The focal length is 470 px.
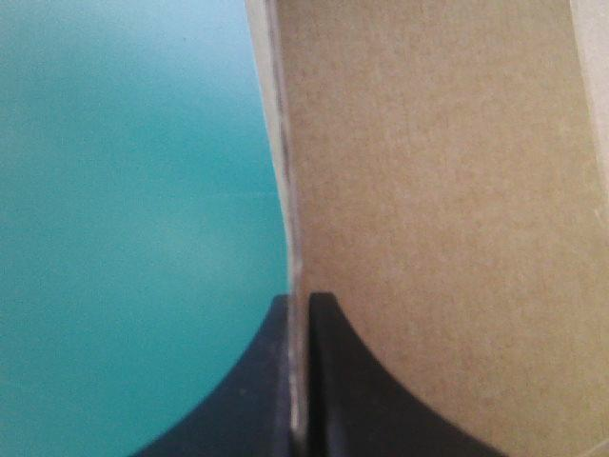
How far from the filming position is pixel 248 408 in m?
0.07

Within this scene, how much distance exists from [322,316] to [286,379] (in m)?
0.02

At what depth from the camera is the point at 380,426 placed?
6.5cm

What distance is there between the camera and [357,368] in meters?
0.08

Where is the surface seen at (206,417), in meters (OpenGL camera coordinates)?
(-0.014, -0.031, -0.069)

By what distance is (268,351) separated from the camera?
0.09 meters

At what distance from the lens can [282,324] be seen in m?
0.10

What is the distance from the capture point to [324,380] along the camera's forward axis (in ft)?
0.26

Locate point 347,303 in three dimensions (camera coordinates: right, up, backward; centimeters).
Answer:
(1.6, -3.4, -16.3)

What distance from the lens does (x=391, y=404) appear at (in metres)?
0.07

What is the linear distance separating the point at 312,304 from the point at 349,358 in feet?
0.08

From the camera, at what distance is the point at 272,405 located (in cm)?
7.1

